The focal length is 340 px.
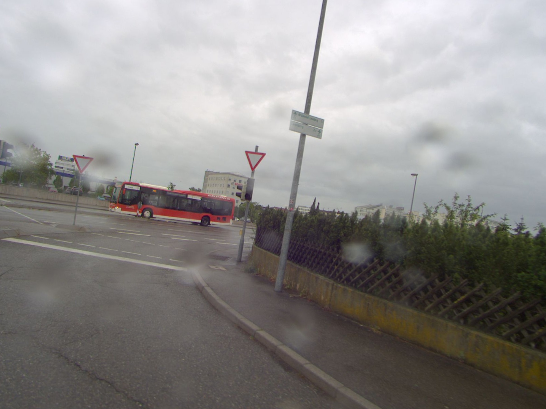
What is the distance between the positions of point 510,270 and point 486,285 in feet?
1.11

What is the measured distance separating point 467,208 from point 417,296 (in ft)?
18.4

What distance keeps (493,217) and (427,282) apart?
19.5 ft

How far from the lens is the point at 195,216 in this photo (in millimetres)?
32728

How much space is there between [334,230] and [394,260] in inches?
59.4

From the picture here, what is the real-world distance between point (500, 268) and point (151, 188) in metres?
29.0

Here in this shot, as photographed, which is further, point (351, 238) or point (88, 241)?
point (88, 241)

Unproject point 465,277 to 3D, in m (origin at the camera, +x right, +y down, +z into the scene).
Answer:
(2.69, 0.99, 4.84)

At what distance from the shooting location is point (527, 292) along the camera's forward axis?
4.08 m

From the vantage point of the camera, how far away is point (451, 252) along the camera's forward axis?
16.6ft

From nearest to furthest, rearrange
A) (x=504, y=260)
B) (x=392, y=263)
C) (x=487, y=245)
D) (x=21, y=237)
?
(x=504, y=260), (x=487, y=245), (x=392, y=263), (x=21, y=237)

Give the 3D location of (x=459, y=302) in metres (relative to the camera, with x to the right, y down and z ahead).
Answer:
(2.67, 1.36, 4.94)

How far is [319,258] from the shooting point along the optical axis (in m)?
7.60

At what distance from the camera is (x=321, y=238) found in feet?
25.2

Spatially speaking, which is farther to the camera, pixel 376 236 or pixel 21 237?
pixel 21 237

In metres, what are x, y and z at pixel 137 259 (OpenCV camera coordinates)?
(-3.84, 1.50, 9.33)

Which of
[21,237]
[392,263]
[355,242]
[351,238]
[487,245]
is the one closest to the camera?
[487,245]

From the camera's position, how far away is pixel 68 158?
1366 centimetres

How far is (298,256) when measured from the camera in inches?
302

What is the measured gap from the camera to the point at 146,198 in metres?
31.3

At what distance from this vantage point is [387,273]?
5451mm

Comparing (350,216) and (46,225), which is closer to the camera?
(350,216)

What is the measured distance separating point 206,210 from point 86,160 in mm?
19874
